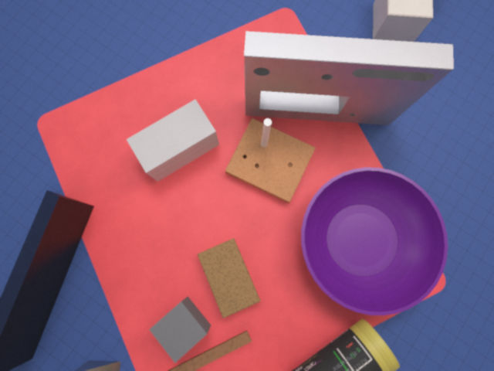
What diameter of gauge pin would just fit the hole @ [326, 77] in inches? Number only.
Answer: 0.4
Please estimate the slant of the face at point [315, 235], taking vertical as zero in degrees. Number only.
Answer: 44
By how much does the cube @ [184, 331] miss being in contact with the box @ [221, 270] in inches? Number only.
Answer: 0.6
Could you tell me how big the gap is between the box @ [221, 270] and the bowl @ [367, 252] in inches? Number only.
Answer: 2.2
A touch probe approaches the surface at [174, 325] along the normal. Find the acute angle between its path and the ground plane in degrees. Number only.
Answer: 90
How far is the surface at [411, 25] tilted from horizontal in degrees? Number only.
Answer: 90
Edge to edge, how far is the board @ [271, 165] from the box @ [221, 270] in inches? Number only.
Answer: 2.2
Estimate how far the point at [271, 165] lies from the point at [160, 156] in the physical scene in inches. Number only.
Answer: 4.3
